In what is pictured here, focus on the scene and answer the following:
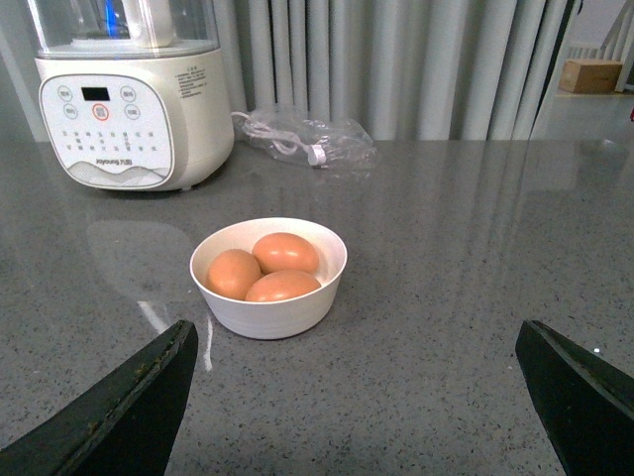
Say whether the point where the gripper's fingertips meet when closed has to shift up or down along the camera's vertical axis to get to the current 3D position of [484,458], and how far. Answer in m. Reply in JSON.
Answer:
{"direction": "down", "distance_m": 0.094}

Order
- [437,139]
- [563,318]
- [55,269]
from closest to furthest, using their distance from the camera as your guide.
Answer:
[563,318], [55,269], [437,139]

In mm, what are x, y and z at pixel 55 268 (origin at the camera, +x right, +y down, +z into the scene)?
(-250, 24, 373)

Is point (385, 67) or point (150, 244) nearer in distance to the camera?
point (150, 244)

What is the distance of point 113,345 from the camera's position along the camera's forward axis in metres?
0.28

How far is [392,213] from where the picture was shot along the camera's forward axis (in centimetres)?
46.3

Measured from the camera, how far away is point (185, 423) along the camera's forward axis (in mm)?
231

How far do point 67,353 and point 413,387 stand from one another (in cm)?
24.1

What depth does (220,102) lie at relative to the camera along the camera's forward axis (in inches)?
20.45

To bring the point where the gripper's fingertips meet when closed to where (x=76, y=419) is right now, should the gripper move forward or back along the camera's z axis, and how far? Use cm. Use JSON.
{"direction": "back", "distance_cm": 3.6}

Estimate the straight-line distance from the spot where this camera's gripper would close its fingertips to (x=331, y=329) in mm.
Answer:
202

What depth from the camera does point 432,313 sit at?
31.0 cm

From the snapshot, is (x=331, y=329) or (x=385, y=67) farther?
(x=385, y=67)

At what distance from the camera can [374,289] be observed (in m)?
0.34

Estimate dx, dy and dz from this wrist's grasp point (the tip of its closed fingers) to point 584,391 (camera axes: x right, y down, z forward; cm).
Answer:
(4.5, 0.7, -2.3)

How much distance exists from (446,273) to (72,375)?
0.30 meters

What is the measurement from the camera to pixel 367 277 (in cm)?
35.5

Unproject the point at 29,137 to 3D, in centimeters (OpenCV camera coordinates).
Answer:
(-54.6, -19.9, 73.8)

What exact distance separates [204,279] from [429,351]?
0.17 meters

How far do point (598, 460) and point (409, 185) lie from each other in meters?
0.48

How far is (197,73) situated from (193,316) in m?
0.30

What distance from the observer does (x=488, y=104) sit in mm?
697

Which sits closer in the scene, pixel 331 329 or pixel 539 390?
pixel 539 390

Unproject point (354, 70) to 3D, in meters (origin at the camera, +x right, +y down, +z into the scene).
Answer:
(0.062, -0.295, 0.674)

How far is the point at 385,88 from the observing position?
68.3cm

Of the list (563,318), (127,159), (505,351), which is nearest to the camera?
(505,351)

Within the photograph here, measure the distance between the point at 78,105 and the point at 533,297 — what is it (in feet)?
1.63
